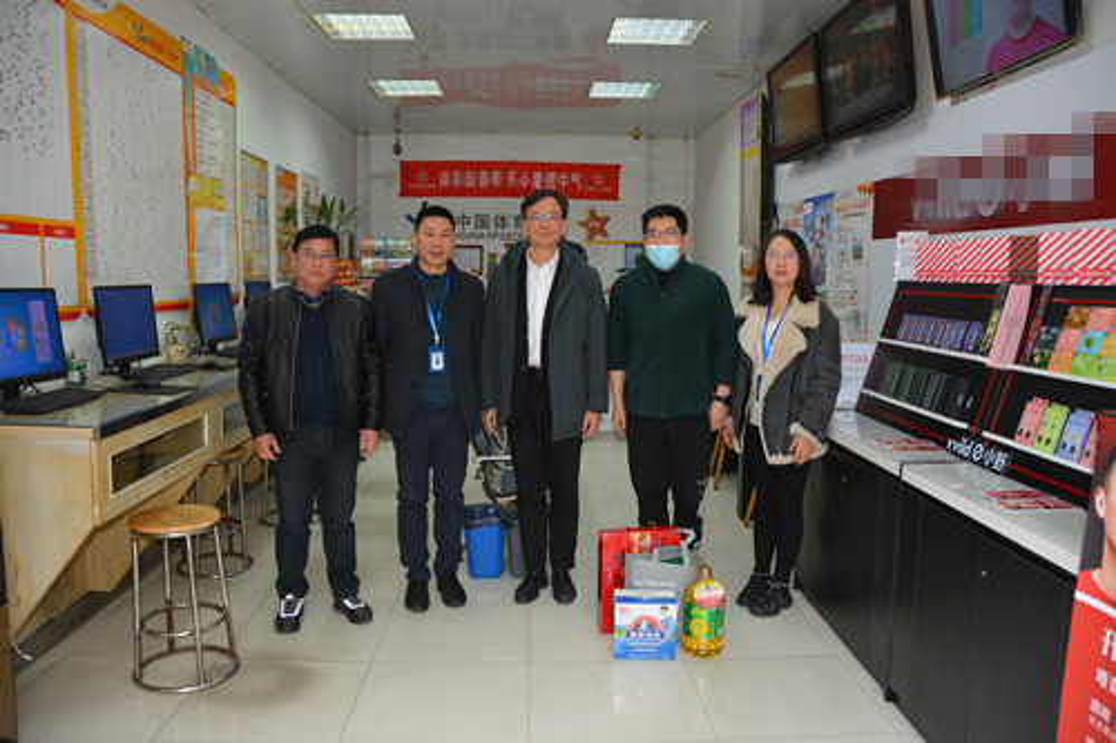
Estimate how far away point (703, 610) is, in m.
3.222
